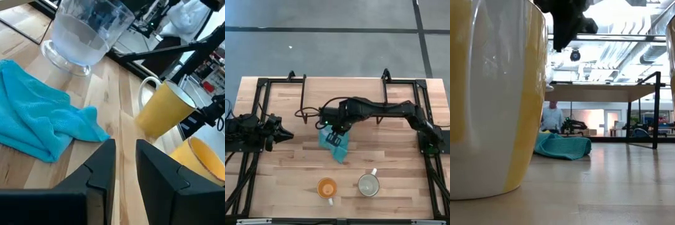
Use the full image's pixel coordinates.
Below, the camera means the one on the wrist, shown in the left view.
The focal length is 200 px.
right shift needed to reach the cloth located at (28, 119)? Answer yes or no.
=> No.
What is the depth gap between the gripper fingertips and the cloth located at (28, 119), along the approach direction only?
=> The cloth located at (28, 119): 15.3 centimeters.
